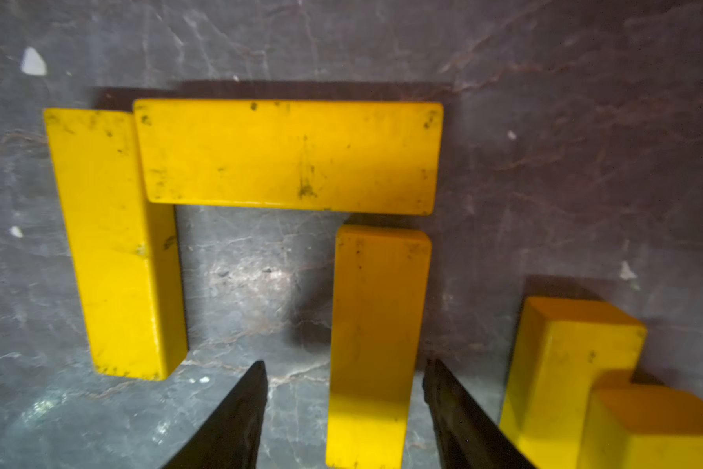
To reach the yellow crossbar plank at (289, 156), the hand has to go left.
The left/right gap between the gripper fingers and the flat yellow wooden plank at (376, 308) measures 1.0 centimeters to the right.
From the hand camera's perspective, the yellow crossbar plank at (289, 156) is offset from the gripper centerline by 7.0 centimeters up.
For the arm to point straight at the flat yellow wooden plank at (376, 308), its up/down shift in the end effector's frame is 2.5 centimeters up.
